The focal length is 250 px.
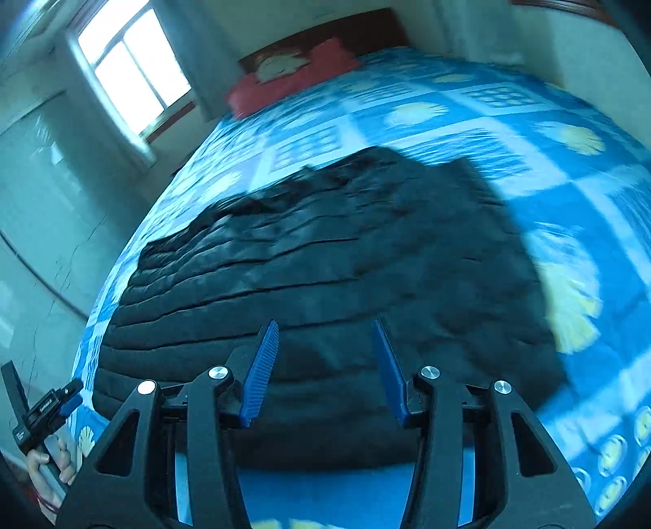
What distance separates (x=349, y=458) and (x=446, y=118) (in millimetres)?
511

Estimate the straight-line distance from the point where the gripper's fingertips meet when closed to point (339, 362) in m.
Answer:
0.040

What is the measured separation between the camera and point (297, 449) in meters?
0.125

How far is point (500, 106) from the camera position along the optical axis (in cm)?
34.2

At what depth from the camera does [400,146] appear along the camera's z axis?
36.3cm

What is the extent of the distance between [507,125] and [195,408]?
502 millimetres

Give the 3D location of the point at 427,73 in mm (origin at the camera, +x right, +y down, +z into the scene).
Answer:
(344, -649, 625)

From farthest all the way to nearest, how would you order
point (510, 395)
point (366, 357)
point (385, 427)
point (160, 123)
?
point (160, 123) > point (366, 357) > point (385, 427) > point (510, 395)

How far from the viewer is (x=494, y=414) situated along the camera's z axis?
0.172ft

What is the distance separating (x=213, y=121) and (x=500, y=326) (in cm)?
213.0

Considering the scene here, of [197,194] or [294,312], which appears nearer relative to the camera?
[294,312]

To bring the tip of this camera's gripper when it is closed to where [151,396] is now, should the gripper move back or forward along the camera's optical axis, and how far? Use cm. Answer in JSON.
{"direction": "back", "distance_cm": 7.3}

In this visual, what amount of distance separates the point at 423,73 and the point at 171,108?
2043 millimetres

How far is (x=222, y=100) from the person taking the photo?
56.23 inches

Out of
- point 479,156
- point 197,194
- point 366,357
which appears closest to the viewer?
point 366,357

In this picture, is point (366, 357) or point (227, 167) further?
point (227, 167)

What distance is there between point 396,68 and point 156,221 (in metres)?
1.115

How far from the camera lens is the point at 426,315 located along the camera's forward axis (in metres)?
0.159

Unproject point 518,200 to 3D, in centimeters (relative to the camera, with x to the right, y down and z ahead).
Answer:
(21.1, -7.0, 21.1)

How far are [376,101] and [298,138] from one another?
23.1cm

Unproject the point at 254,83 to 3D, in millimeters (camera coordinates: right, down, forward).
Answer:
(-437, -1091, 1185)

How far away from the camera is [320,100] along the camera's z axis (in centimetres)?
77.1

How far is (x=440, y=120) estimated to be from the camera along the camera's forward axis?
377mm

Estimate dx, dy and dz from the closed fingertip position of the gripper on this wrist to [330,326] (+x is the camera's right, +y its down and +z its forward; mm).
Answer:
(2, 8, 49)

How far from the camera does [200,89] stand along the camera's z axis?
1316mm

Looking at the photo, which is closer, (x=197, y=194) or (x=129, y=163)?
(x=197, y=194)

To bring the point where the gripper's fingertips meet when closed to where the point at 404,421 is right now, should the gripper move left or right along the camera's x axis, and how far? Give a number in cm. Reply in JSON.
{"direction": "right", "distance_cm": 2.2}
